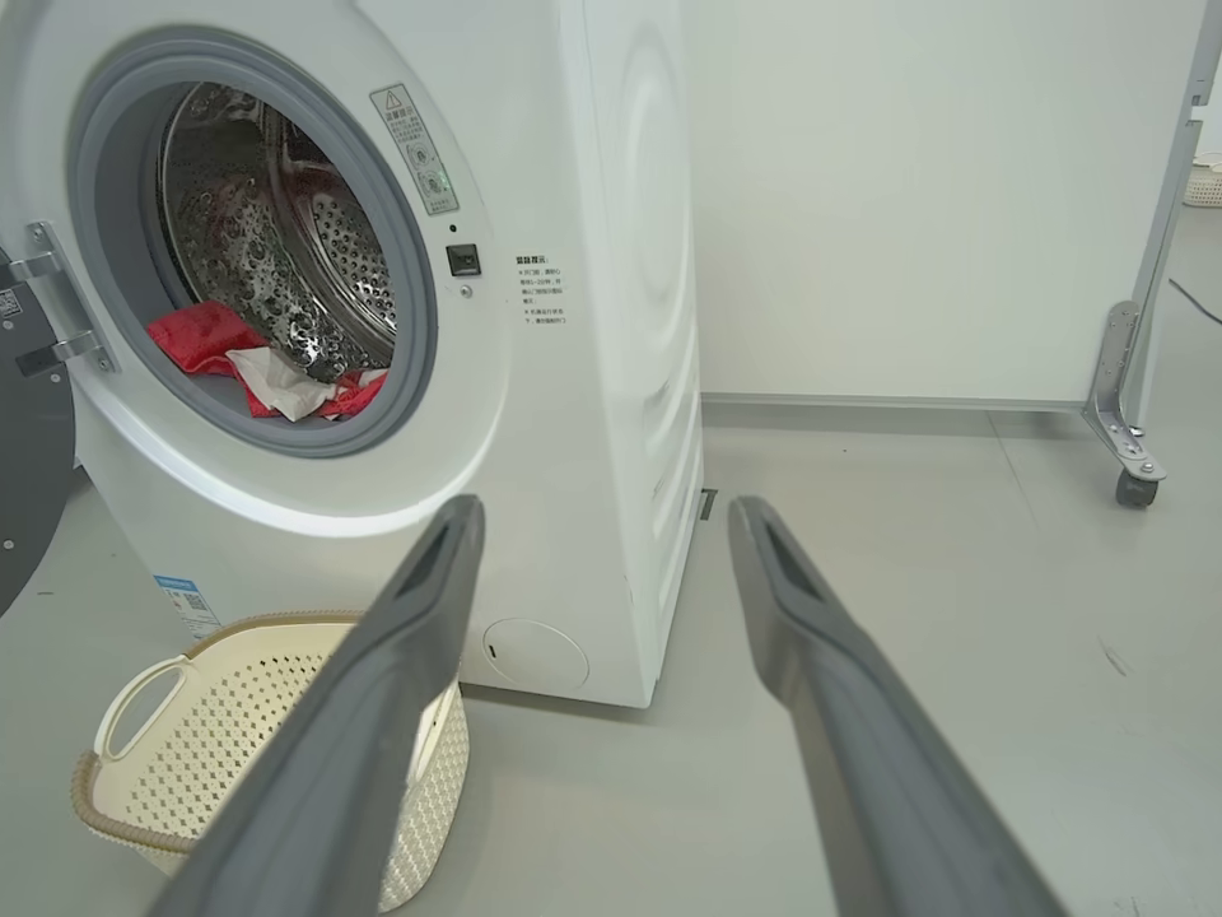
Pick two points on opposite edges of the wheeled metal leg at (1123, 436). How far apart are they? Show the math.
Actual size ≈ 23.2 cm
Edges: (1107, 321), (1133, 507)
Size in the image = √((1133 − 1107)² + (507 − 321)²) = 188 px
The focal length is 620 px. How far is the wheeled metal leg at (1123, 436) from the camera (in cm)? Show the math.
Depth = focal length × actual size ÷ size in the image = 620 × 23.2 ÷ 188 = 76.5 cm
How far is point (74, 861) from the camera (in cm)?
54.3
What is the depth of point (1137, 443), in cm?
76.7
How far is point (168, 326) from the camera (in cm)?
54.1
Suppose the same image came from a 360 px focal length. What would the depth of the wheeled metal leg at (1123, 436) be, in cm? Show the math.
Depth = focal length × actual size ÷ size in the image = 360 × 23.2 ÷ 188 = 44.4 cm
